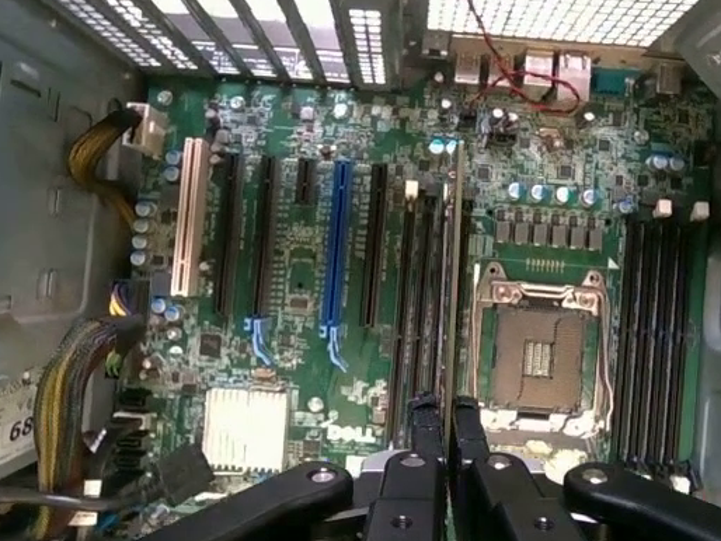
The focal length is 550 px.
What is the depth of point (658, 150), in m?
0.310
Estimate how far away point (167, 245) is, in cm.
30.8
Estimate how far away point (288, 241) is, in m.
0.309
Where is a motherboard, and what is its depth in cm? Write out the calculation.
Location: (348, 252)
Endpoints: (136, 297), (701, 280)
Size in the image = √((701 − 136)² + (297 − 280)²) = 565 px
Real size ≈ 31.0 cm
Distance = focal length × real size / size in the image = 550 × 31.0 / 565 = 30.2 cm
